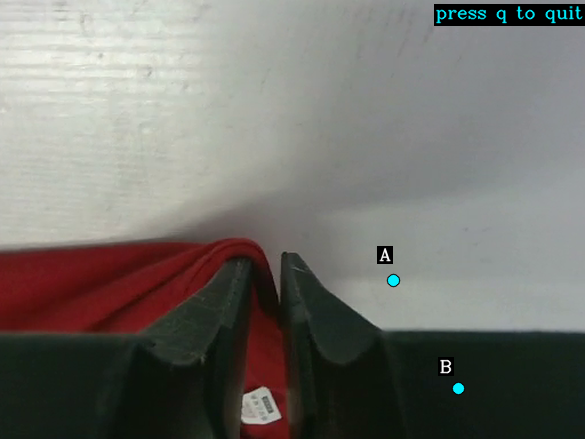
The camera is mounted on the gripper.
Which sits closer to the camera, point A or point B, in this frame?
The nearer one is point B.

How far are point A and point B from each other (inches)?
6.4 in or so.

